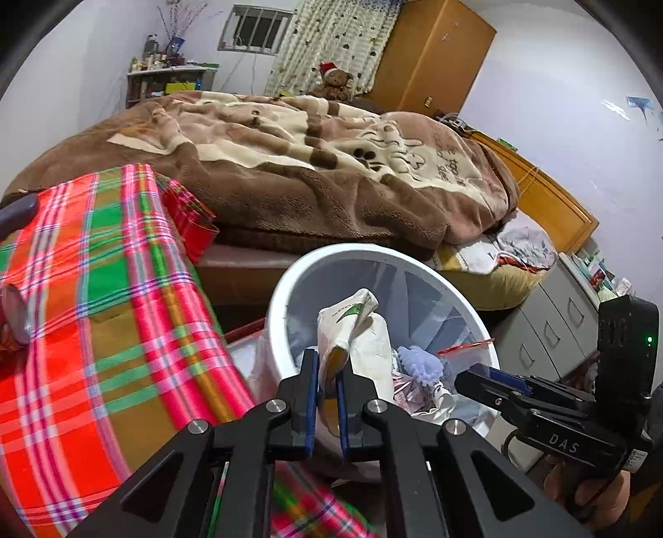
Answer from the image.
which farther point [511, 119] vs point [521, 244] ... point [511, 119]
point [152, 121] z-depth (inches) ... 20.3
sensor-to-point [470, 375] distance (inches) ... 6.0
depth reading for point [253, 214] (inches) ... 16.0
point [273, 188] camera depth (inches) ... 16.7
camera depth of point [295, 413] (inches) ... 3.2
